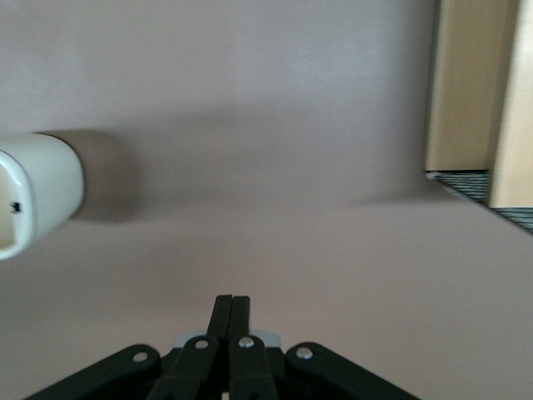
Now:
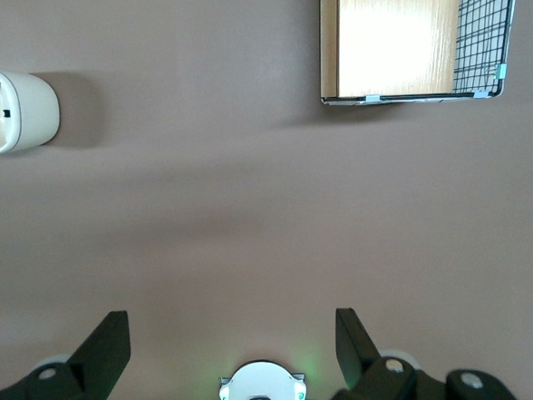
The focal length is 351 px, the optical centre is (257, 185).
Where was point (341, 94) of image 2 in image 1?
[494, 205]
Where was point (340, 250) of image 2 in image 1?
[428, 347]
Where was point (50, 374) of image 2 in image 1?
on the gripper
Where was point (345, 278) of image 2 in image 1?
[431, 379]
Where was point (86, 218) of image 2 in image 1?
[116, 301]
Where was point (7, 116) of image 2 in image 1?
[18, 211]
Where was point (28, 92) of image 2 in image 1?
[41, 170]
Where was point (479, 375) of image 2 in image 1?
on the gripper
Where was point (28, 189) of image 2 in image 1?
[45, 265]
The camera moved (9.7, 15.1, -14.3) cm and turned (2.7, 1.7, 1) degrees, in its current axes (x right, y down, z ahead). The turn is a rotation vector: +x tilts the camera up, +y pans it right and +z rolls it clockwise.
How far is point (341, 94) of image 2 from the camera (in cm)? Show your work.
Match in image 1: (494, 205)
Lens distortion: small
Corrected for the turn = (494, 205) rotated by (-2.7, -1.7, -1) degrees = (480, 217)
Disparity in x = 480 − 341 = 139 px
Pixels from centre = 480 − 257 = 223 px
Depth = (focal length × move right − pixels from centre × move ahead) / disparity = (351 × 9.7 − 223 × (-14.3)) / 139 = (3404.7 − (-3188.9)) / 139 = 6593.6 / 139 = 47.4 cm
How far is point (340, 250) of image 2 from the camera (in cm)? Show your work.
Match in image 1: (428, 347)
Lens distortion: small
Corrected for the turn = (428, 347) rotated by (-2.7, -1.7, -1) degrees = (422, 362)
Disparity in y = 362 − 250 = 112 px
Pixels from centre = 362 − 185 = 177 px
Depth = (focal length × move down − pixels from centre × move ahead) / disparity = (351 × 15.1 − 177 × (-14.3)) / 112 = (5300.1 − (-2531.1)) / 112 = 7831.2 / 112 = 69.9 cm
